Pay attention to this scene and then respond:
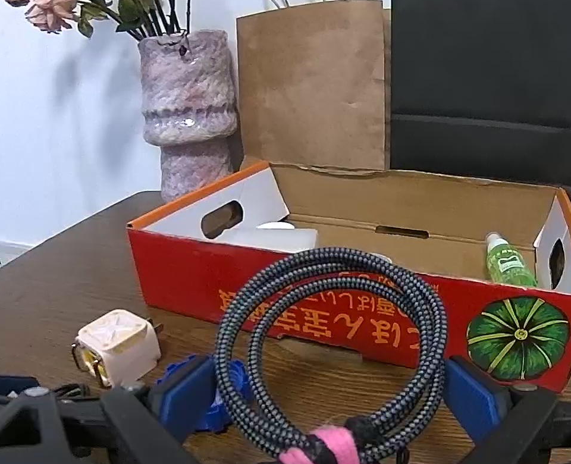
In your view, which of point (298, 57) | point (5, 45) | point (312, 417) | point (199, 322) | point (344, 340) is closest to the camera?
point (312, 417)

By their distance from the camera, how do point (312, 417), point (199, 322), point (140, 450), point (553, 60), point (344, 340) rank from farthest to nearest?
point (553, 60) → point (199, 322) → point (344, 340) → point (312, 417) → point (140, 450)

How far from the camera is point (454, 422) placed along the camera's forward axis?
0.694 ft

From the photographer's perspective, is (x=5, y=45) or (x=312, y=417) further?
(x=5, y=45)

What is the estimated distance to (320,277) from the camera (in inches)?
6.74

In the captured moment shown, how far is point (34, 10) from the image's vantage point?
1.481 feet

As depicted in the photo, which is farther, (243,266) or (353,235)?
(353,235)

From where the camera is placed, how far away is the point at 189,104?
544mm

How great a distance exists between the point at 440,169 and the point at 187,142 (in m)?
0.32

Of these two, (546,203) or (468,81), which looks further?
(468,81)

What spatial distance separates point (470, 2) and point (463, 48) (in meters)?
0.05

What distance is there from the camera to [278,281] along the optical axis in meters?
0.17

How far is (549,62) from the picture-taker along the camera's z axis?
0.37m

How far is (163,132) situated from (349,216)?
0.27 meters

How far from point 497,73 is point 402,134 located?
124mm

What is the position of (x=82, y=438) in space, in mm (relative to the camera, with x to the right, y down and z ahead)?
(-45, 43, 80)

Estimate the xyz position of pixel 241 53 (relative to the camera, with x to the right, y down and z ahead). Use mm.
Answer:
(-65, -247, 577)

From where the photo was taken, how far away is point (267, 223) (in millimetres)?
485

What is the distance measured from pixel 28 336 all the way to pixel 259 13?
18.69 inches

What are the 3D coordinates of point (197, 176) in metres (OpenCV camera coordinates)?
(-0.120, -0.075, 0.594)

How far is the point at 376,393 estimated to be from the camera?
0.24m

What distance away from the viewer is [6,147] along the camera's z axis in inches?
35.30

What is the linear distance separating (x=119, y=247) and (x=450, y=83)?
0.42 meters
